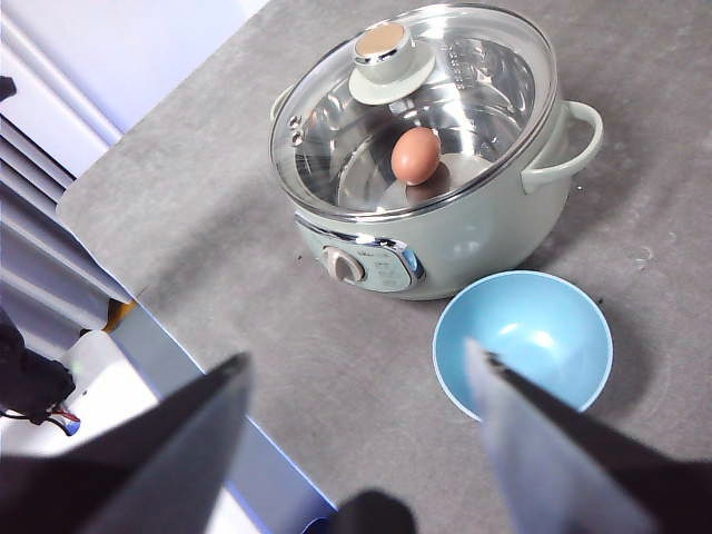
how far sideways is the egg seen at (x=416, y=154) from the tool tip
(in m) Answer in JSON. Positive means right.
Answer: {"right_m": 0.047}
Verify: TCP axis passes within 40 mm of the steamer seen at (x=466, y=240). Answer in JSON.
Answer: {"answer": false}
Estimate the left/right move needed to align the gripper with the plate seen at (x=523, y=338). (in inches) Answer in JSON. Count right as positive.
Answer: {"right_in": 5.0}
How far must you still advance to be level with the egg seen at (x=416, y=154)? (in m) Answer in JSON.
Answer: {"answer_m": 0.339}
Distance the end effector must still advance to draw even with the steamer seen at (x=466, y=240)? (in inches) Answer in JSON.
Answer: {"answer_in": 9.4}
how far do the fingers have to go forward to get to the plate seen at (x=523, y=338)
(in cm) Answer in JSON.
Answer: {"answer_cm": 23.5}
